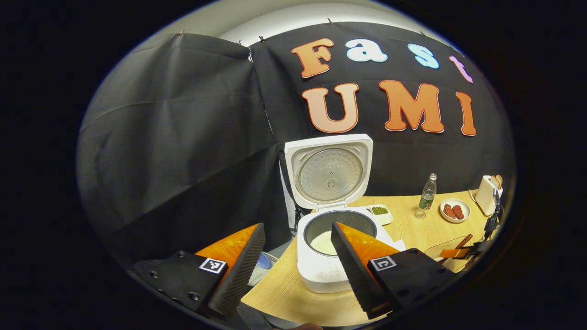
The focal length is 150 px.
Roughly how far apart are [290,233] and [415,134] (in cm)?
140.3

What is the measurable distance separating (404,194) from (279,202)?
92.0cm

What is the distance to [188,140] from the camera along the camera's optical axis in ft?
1.484

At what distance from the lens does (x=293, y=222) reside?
4.533 ft

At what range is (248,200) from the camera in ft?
2.657

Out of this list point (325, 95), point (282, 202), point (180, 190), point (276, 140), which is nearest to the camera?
point (180, 190)

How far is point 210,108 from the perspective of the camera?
55.0cm

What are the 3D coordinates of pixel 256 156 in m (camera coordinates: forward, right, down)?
(0.868, -0.232, -0.080)

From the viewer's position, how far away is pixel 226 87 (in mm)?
637

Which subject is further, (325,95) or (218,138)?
(325,95)

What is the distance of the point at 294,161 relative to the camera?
38.9cm

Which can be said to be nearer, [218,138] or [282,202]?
[218,138]

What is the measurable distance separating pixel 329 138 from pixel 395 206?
560mm

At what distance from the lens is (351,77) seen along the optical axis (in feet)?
1.958

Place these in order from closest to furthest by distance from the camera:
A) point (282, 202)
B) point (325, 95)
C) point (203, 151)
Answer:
point (203, 151)
point (325, 95)
point (282, 202)

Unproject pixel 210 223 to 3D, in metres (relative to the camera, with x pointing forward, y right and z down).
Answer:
(0.545, -0.384, 0.290)

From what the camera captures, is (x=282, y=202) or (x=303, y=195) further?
(x=282, y=202)

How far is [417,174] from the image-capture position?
1.932 feet

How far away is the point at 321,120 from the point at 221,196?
71.4cm

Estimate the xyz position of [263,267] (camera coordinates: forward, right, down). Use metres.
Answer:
(1.016, -0.279, 1.021)

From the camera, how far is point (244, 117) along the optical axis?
767 mm

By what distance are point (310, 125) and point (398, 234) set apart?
0.820 metres

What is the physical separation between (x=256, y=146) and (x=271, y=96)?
437mm
